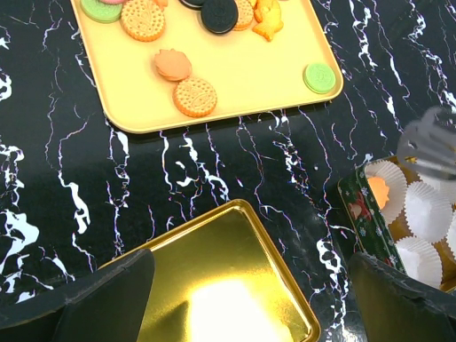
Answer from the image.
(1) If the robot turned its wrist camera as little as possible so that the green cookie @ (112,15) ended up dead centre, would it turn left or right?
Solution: Left
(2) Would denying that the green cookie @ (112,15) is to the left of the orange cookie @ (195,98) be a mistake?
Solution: Yes
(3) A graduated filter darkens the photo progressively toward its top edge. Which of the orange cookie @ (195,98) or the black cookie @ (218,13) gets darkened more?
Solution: The black cookie
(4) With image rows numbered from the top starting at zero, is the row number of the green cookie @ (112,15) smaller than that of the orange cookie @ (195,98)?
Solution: Yes
